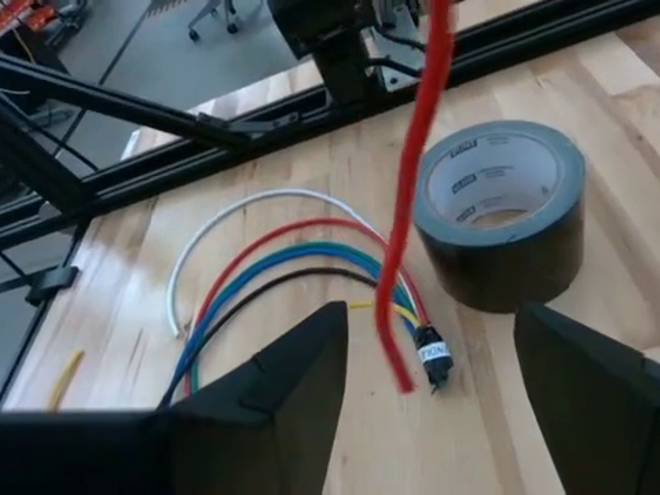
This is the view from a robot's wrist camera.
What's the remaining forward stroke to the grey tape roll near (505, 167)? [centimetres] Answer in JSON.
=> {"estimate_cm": 20.3}
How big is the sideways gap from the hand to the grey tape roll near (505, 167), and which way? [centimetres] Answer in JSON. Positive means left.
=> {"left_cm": -6.6}
